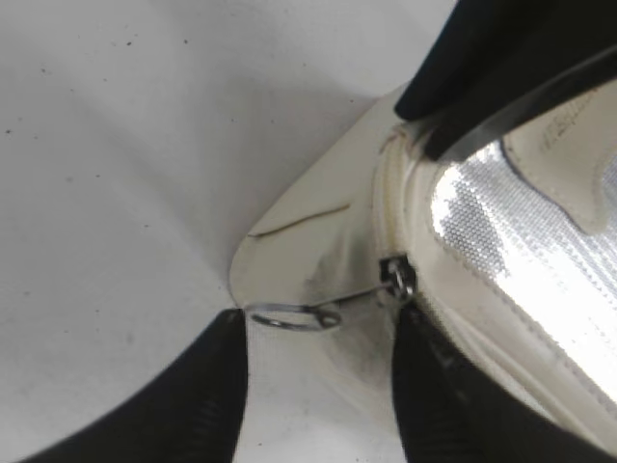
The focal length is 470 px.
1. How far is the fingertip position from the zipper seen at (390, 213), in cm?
4.0
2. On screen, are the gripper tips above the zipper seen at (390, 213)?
Nope.
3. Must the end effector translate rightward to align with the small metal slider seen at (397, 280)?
Yep.
